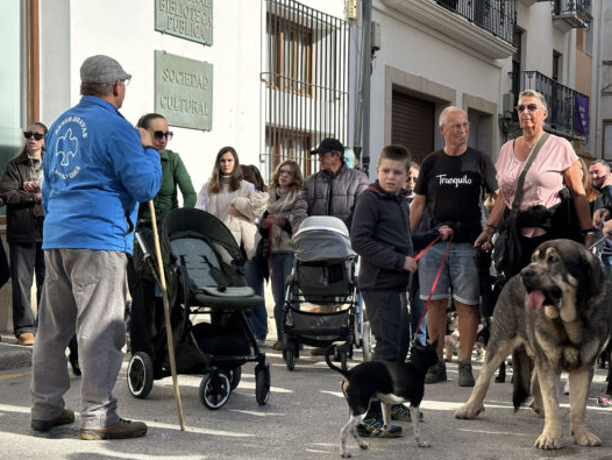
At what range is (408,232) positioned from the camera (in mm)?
6006

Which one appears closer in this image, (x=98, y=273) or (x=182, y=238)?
(x=98, y=273)

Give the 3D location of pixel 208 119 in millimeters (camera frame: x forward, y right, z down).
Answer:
(11747, -1182, -1344)

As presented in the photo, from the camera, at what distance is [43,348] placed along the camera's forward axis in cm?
542

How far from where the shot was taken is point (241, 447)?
518 cm

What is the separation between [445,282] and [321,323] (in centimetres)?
119

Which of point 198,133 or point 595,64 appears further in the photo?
point 595,64

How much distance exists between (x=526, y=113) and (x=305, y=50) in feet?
25.3

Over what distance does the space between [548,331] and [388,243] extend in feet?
3.55

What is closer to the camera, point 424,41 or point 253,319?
point 253,319

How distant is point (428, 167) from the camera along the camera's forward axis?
24.7 feet

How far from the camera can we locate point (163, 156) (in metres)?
8.29

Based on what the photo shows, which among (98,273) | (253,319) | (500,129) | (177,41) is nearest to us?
(98,273)

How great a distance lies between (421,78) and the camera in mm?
17234

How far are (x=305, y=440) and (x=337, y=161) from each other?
3.89 m

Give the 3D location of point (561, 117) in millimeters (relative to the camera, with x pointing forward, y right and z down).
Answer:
(25721, 6807, -3008)

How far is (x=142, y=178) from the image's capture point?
5259mm

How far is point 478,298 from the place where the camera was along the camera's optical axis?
292 inches

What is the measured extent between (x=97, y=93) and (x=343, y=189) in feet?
12.2

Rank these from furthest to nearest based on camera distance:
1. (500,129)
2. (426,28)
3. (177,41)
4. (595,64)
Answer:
(595,64)
(500,129)
(426,28)
(177,41)

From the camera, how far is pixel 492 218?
7.20 meters

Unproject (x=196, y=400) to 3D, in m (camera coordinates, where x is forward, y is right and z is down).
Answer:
(6.60, -0.75, 1.16)

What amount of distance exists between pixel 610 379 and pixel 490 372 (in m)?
1.53
